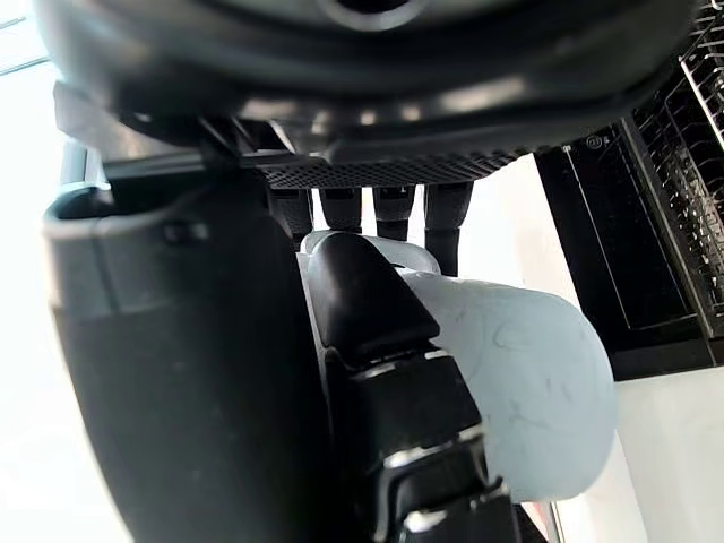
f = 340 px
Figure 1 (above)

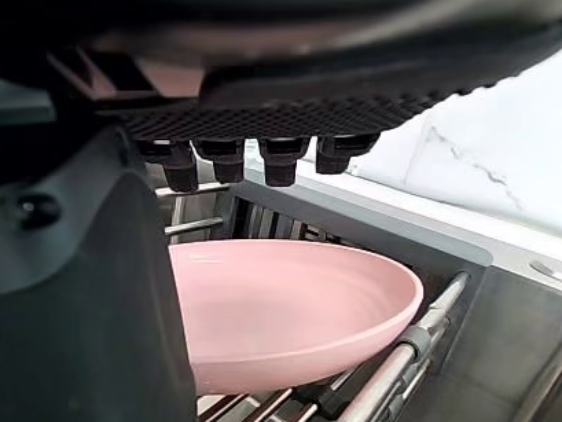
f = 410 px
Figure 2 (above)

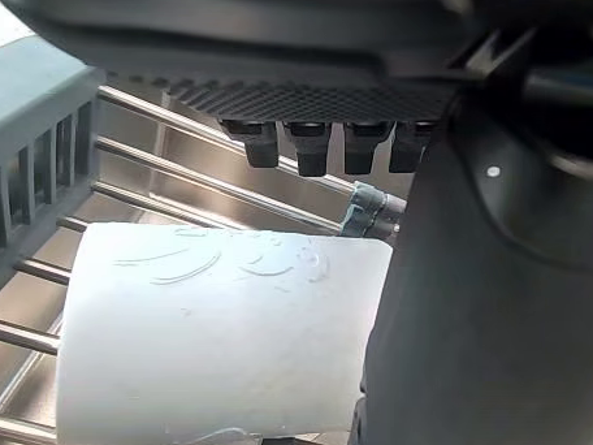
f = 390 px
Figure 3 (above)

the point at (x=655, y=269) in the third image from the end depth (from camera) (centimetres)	32.4
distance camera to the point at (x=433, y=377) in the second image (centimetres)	27.1
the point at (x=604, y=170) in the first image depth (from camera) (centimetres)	35.6
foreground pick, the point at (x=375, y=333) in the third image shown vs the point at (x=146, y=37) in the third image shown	point at (x=146, y=37) in the third image shown
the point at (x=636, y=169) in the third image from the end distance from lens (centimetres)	35.7
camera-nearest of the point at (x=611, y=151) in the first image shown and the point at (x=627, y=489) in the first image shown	point at (x=627, y=489) in the first image shown
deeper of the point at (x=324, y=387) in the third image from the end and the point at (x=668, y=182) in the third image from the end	point at (x=668, y=182) in the third image from the end
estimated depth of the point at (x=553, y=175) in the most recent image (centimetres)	4.0
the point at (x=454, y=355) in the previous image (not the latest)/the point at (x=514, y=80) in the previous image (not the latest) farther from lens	point at (x=514, y=80) in the previous image (not the latest)
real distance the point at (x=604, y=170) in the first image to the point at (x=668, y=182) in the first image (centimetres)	6.5
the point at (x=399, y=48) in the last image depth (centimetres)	4.6
